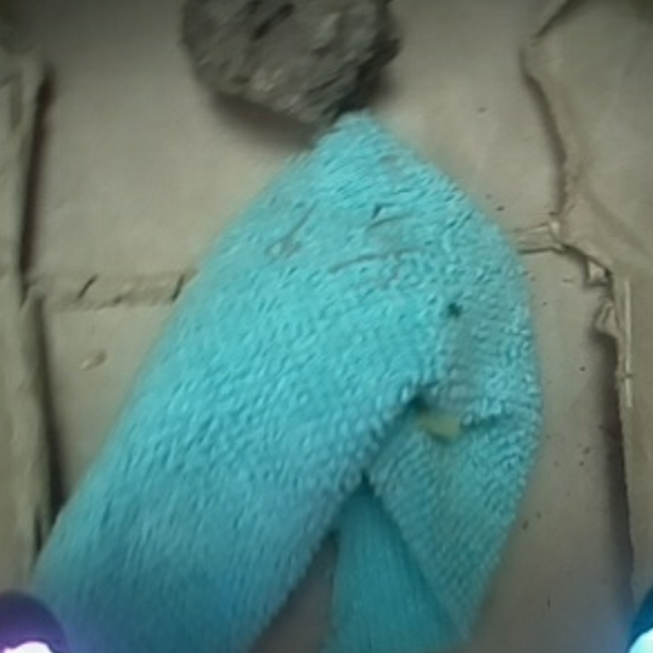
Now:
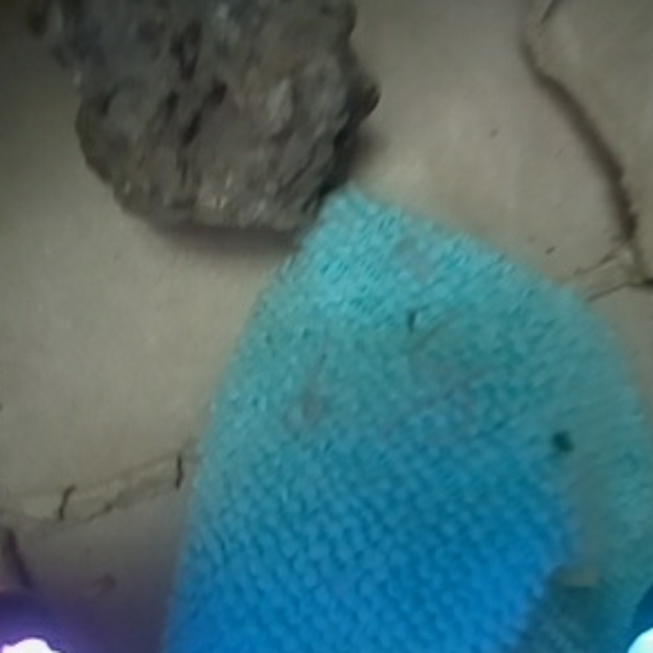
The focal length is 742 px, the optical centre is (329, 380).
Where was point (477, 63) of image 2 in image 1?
[484, 55]
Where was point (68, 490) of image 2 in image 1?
[92, 279]
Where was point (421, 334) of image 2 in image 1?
[380, 219]
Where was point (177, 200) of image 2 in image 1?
[237, 76]
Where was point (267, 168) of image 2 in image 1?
[306, 72]
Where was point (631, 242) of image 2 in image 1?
[560, 215]
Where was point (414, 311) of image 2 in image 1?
[381, 205]
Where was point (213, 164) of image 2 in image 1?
[269, 58]
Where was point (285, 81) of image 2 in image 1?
[335, 14]
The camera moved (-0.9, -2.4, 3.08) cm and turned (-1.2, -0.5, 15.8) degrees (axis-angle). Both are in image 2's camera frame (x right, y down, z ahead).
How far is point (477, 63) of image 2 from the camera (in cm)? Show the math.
Match in image 1: (484, 55)
Lens distortion: small
With the camera's turn undone = (484, 55) rotated by (1.2, 0.5, -15.8) degrees = (395, 5)
Parallax in x = 395 - 477 = -82 px
Pixels from centre = 395 - 329 = 66 px
Depth = (focal length · move right - pixels from centre · move ahead) / parallax = (742 · (-0.9) - 66 · 3.08) / (-82) = (-667.8 - 203.28) / (-82) = -871.08 / (-82) = 10.6 cm
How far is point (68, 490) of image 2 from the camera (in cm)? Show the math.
Match in image 1: (92, 279)
Lens distortion: small
With the camera's turn undone = (92, 279) rotated by (1.2, 0.5, -15.8) degrees = (78, 331)
Parallax in y = 331 - 490 = -159 px
Pixels from centre = 331 - 380 = -49 px
Depth = (focal length · move down - pixels from centre · move ahead) / parallax = (742 · (-2.4) - (-49) · 3.08) / (-159) = (-1780.8 - (-150.92)) / (-159) = -1629.88 / (-159) = 10.3 cm
